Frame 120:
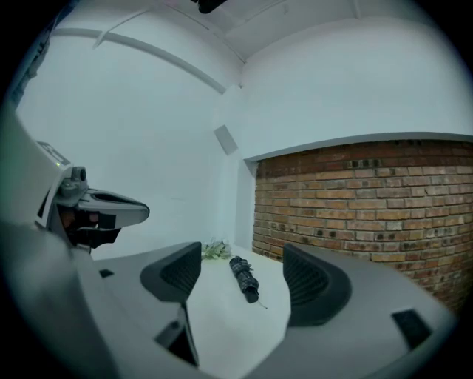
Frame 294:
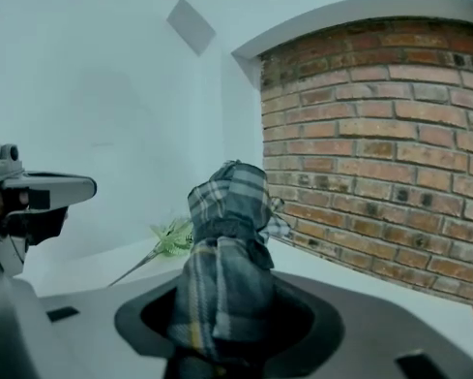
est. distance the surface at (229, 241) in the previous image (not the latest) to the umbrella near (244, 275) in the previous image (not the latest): 19 in.
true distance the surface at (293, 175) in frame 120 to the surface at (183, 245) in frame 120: 32 in.
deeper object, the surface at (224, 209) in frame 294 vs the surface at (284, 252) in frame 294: The surface at (284, 252) in frame 294.
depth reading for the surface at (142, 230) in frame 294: 18 in.
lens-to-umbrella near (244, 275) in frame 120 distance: 13 in.
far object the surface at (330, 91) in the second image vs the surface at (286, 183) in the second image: The surface at (286, 183) in the second image.
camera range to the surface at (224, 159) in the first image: 37 in.
